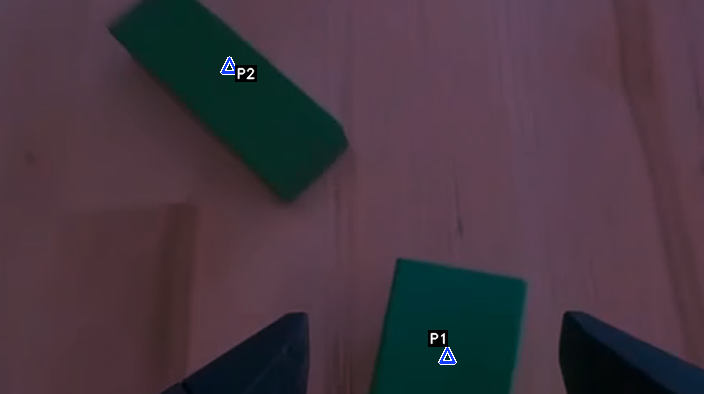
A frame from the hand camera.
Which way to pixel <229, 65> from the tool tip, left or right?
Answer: Left.
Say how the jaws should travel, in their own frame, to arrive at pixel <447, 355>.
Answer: 2 mm right, then 10 mm down, then 8 mm forward.
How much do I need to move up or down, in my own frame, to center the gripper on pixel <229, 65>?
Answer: 47 mm up.
